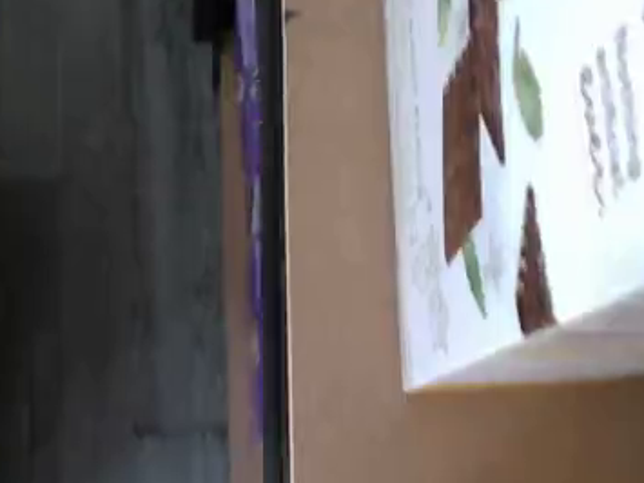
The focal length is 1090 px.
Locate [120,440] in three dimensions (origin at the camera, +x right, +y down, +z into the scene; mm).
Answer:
(-179, 176, 970)

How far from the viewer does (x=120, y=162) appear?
3.371ft

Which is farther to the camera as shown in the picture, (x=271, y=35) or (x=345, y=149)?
(x=271, y=35)

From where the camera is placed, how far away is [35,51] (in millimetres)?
1043

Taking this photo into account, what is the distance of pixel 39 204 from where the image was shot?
1011 millimetres

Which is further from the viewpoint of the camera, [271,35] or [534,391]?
[271,35]

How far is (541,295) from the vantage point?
6.38 inches

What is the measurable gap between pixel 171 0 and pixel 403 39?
2.762 ft

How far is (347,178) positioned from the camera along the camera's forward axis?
294 millimetres

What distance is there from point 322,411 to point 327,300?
0.029 metres

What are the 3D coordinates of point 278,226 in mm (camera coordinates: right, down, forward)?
(-12, -4, 305)

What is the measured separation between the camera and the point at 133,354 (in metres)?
0.988

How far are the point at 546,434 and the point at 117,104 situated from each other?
818mm

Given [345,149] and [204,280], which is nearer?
[345,149]

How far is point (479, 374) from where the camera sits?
0.775ft

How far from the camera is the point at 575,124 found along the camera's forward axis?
144 mm

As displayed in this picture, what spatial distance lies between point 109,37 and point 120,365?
12.41 inches

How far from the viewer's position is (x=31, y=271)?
3.268 ft

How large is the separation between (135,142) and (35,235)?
126 millimetres

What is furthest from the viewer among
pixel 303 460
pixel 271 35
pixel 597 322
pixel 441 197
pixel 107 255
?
pixel 107 255

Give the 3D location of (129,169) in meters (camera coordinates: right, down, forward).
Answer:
(-0.180, -0.067, 1.027)

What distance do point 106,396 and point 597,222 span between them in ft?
2.891

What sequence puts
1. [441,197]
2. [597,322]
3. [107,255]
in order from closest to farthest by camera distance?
1. [597,322]
2. [441,197]
3. [107,255]
